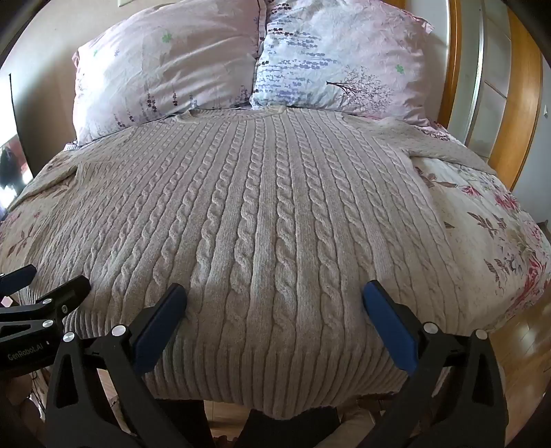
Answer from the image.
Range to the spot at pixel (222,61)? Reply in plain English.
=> It's roughly 33.9 cm from the lens.
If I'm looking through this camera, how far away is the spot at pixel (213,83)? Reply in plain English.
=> Estimated at 35.7 cm.
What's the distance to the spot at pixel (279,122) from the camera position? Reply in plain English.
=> 31.2 cm or so.
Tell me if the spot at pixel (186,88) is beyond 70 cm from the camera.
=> no
